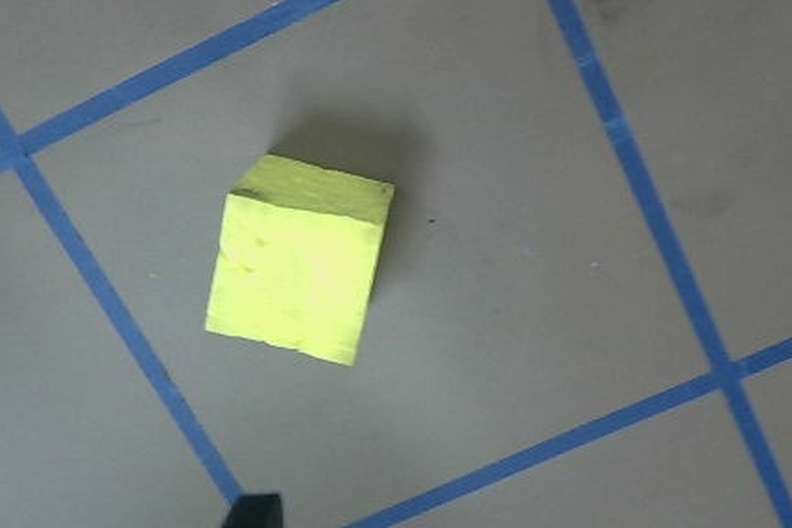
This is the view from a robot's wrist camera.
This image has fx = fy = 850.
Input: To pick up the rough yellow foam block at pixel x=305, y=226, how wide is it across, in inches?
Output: 2.4 inches.
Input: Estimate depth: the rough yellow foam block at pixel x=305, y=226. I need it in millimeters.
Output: 333 millimeters.
